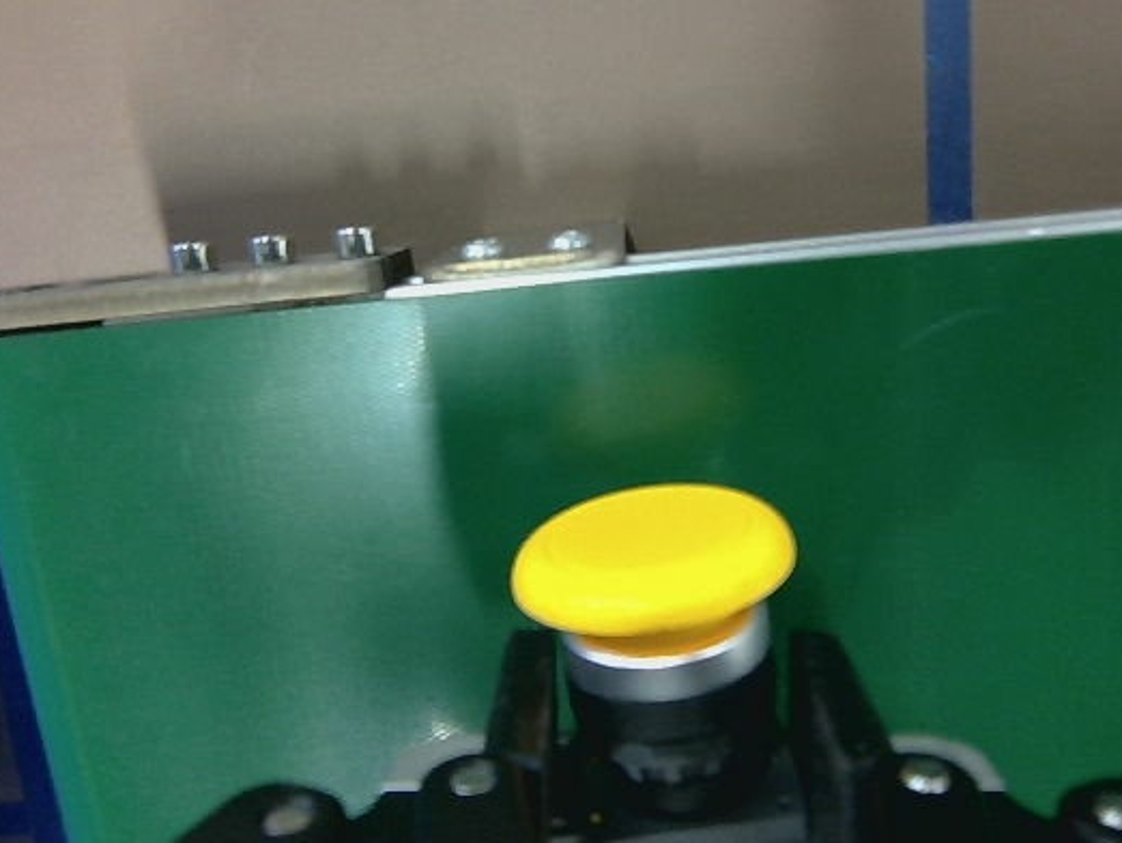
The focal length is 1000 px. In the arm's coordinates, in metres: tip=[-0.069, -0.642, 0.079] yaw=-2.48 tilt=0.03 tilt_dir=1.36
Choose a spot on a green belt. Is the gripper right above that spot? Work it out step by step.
Green belt: at (991, 456)
Spot straight below the gripper: (683, 647)
Offset right in the image ≈ 0.052 m
Offset up in the image ≈ 0.034 m
Image right, in the arm's axes = (cos(yaw), sin(yaw)) = (cos(-2.48), sin(-2.48)) = (-0.789, -0.614)
Image up, in the arm's axes = (-sin(yaw), cos(yaw)) = (0.614, -0.789)
Move = offset right * image right + offset up * image up = 0.052 * (-0.789, -0.614) + 0.034 * (0.614, -0.789) = (-0.020, -0.059) m
New position = tip + move = (-0.069, -0.642) + (-0.020, -0.059) = (-0.089, -0.701) m
Distance to move = sqrt((-0.020)^2 + (-0.059)^2) = 0.062 m
Lined up (within 0.02 m)? 0.062 >= 0.02, so no
